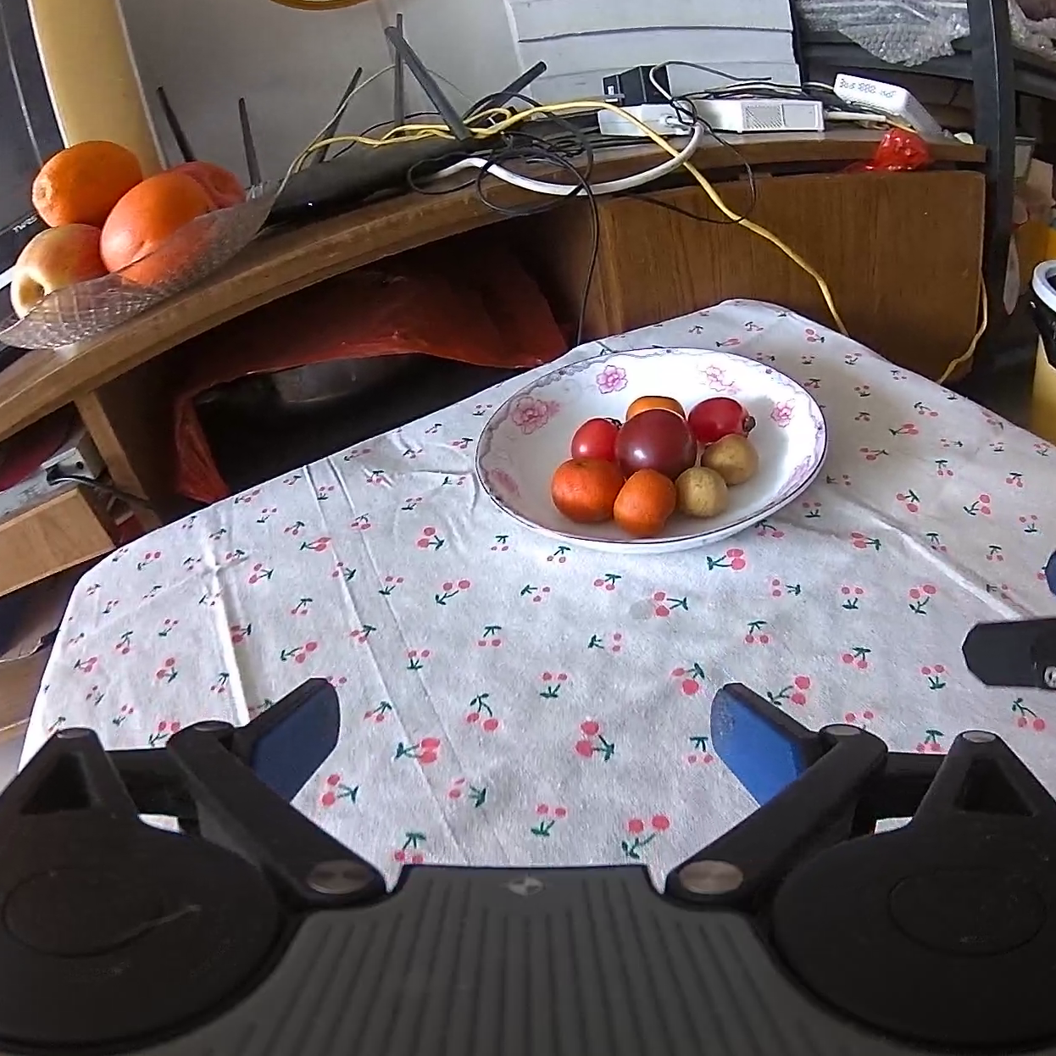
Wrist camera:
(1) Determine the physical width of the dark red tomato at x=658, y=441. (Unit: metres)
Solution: 0.038 metres.
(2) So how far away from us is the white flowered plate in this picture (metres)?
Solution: 0.350 metres.
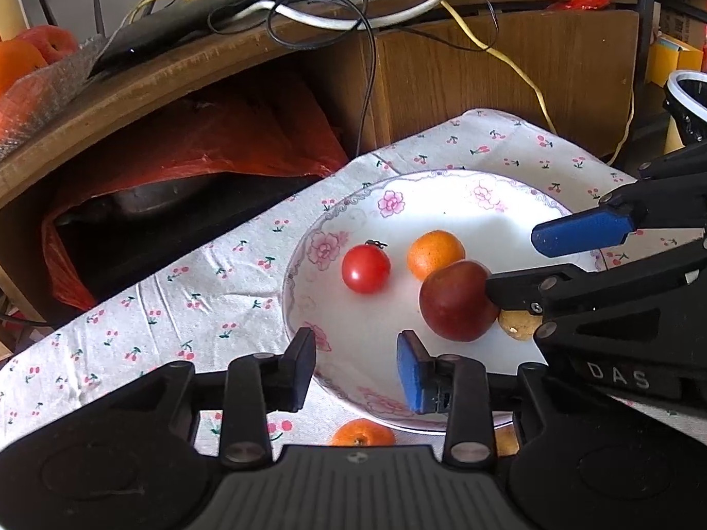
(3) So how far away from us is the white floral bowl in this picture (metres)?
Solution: 0.245 metres.
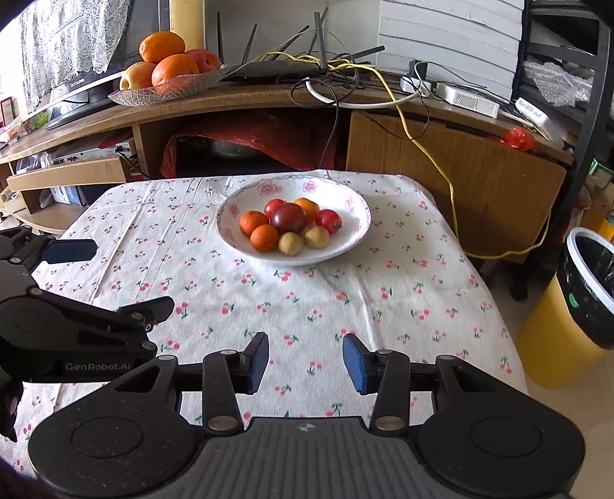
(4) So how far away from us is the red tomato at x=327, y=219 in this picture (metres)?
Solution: 0.314 metres.
